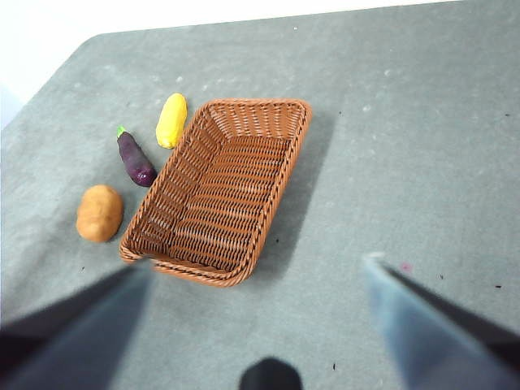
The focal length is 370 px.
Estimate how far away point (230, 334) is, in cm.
42.7
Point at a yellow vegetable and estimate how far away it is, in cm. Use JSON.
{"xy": [171, 125], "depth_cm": 64.7}
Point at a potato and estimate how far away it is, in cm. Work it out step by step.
Position in the image: (100, 210)
Edges: (79, 206), (121, 220)
Size in pixels = sqrt((121 - 79)**2 + (220 - 206)**2) = 44 px
Actual size ~ 6.5 cm
Distance from the camera = focal length * actual size / size in pixels = 370 * 6.5 / 44 = 54.7 cm
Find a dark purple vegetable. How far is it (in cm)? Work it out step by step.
Position in the image: (140, 168)
Edges: (124, 163), (142, 151)
Size in pixels = sqrt((142 - 124)**2 + (163 - 151)**2) = 22 px
Actual size ~ 3.6 cm
Distance from the camera = focal length * actual size / size in pixels = 370 * 3.6 / 22 = 60.5 cm
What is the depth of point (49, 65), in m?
1.002
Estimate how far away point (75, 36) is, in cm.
103.4
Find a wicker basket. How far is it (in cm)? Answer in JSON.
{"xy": [201, 223], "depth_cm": 52.2}
